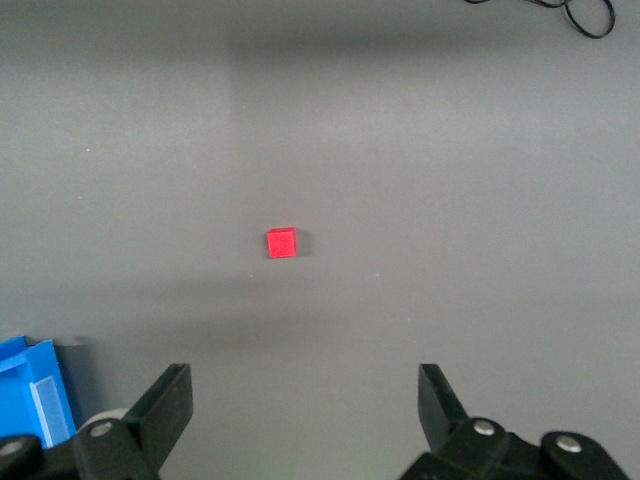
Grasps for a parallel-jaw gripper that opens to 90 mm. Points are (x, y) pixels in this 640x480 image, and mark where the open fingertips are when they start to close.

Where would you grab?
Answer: [[263, 242], [302, 240]]

